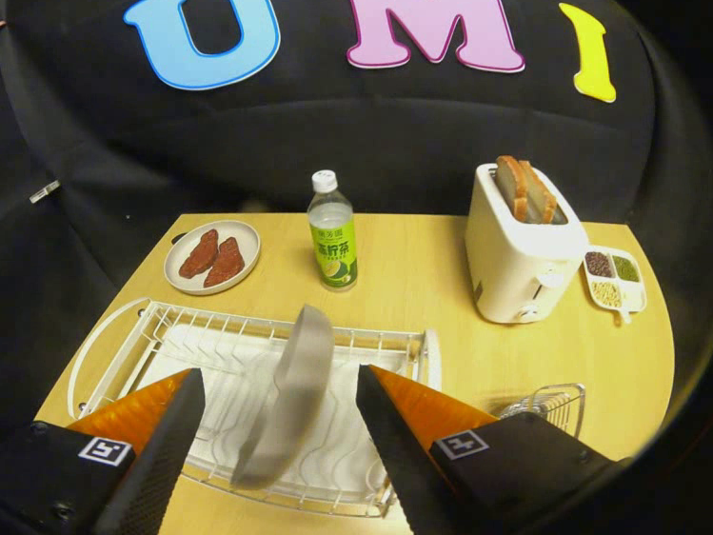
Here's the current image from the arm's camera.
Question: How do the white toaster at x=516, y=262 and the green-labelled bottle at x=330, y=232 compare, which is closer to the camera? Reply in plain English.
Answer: In the depth comparison of the white toaster at x=516, y=262 and the green-labelled bottle at x=330, y=232, the closer one is the white toaster.

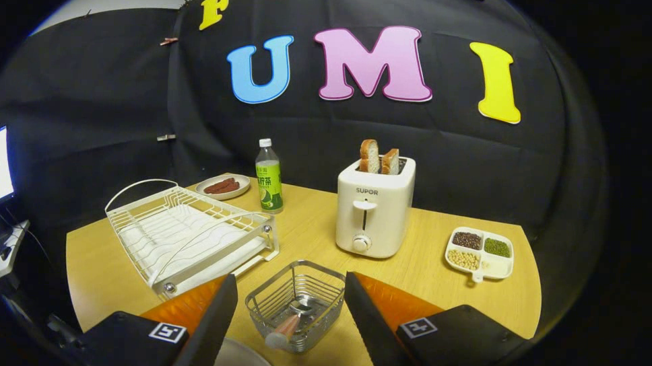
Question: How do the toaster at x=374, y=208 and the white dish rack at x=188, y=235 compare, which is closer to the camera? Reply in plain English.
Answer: In the depth comparison of the toaster at x=374, y=208 and the white dish rack at x=188, y=235, the closer one is the toaster.

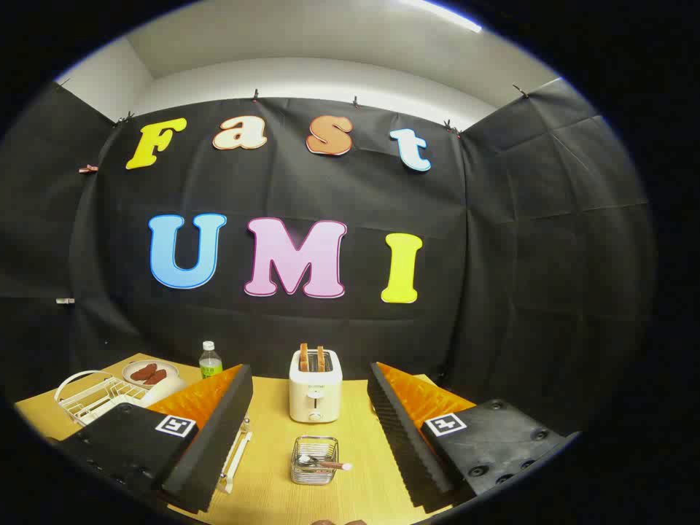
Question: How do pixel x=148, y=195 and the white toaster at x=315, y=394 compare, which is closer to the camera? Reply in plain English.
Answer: In the depth comparison of pixel x=148, y=195 and the white toaster at x=315, y=394, the closer one is the white toaster at x=315, y=394.

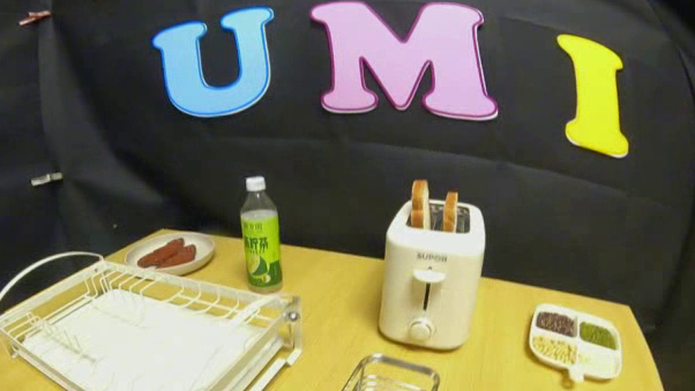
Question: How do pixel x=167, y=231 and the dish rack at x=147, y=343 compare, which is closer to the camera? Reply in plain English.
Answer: In the depth comparison of pixel x=167, y=231 and the dish rack at x=147, y=343, the closer one is the dish rack at x=147, y=343.

